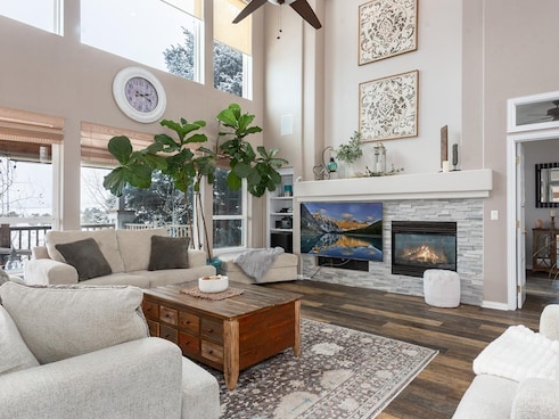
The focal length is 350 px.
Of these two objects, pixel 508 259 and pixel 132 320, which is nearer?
pixel 132 320

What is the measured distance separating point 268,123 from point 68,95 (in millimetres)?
3280

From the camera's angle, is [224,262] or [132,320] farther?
[224,262]

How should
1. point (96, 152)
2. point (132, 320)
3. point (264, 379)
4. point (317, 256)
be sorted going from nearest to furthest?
1. point (132, 320)
2. point (264, 379)
3. point (96, 152)
4. point (317, 256)

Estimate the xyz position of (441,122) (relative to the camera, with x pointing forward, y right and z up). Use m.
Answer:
(4.77, 2.29, 1.23)

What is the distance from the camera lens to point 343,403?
208 cm

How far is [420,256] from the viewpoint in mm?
4722

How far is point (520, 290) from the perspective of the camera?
401 cm

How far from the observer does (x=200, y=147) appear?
5.26 m

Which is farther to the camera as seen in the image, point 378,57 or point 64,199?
point 378,57

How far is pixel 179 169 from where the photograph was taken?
5022 mm

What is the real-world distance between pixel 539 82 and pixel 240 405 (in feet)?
14.4

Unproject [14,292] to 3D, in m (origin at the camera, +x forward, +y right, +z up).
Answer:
(1.27, -0.91, -0.28)

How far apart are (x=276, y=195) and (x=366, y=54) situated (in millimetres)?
2872

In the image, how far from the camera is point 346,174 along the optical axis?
18.7ft

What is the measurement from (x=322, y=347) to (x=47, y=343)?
2160 mm

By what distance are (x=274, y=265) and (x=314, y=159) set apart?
1899 mm

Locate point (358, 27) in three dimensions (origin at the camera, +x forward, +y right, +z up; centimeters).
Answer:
(564, 131, 300)

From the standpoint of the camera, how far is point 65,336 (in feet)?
4.01

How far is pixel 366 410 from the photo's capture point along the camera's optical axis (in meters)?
2.00

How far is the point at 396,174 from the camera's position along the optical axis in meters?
5.05

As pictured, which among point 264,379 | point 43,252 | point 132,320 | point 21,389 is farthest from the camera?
point 43,252

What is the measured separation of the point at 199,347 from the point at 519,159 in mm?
4082
